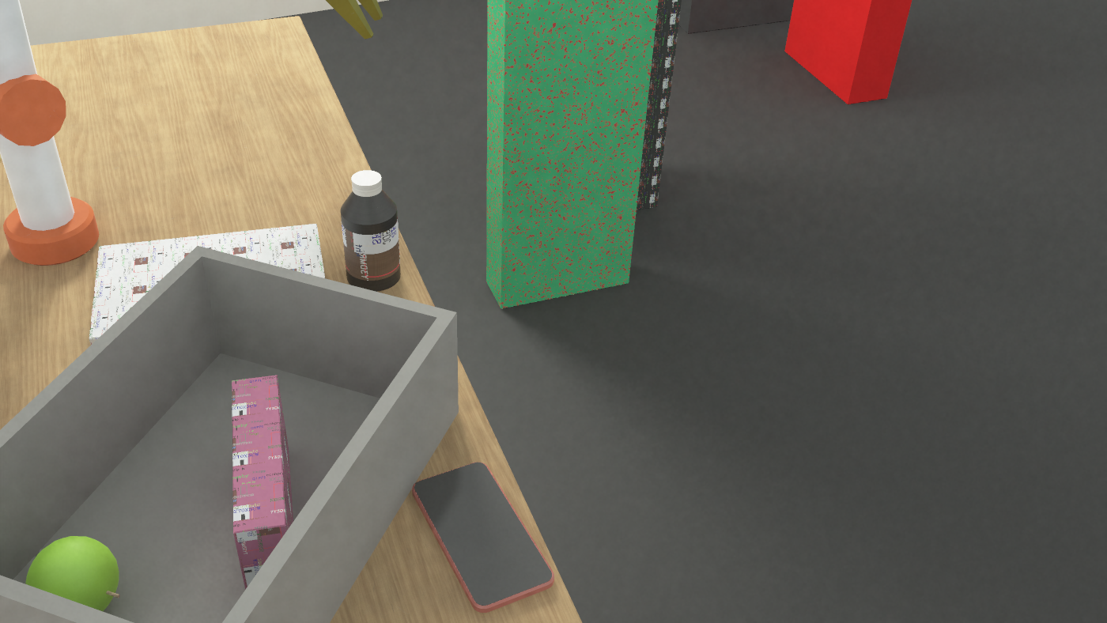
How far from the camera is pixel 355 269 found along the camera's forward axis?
116.0 cm

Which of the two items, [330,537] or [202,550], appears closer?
[330,537]

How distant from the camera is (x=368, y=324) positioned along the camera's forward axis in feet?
3.242

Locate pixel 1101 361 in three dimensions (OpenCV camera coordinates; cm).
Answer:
(113.9, 10.4, 229.6)

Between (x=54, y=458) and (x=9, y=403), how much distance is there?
0.593 feet

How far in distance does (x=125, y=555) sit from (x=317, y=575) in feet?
0.629

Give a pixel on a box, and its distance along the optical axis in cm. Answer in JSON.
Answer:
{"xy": [259, 472], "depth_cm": 84.4}

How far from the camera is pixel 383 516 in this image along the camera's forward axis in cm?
90.6

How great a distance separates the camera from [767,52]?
3388mm

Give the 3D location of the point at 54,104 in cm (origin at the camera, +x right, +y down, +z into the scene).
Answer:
(-49.7, -20.6, 110.3)

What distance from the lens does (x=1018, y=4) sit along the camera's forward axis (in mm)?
3765

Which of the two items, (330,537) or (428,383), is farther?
(428,383)

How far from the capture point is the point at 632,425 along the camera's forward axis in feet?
6.860

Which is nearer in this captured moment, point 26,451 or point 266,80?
point 26,451

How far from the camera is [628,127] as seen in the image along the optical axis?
217.8cm

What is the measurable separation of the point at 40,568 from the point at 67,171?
26.50 inches

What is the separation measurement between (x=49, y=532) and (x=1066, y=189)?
263.5 cm

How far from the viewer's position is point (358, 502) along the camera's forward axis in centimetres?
84.6
